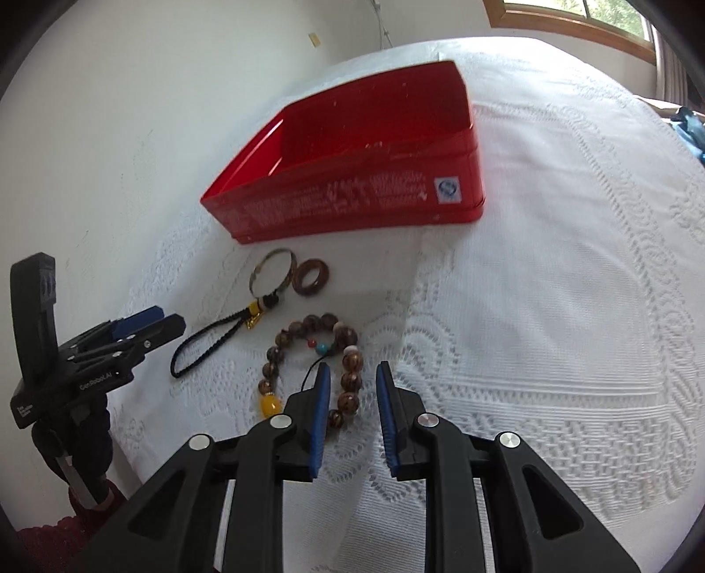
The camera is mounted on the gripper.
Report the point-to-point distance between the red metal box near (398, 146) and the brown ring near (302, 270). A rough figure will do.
11 centimeters
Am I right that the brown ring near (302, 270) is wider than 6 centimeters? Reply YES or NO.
NO
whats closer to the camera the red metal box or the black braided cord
The red metal box
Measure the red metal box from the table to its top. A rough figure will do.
7 centimeters
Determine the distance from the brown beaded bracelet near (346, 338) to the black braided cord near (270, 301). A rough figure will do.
7 centimeters
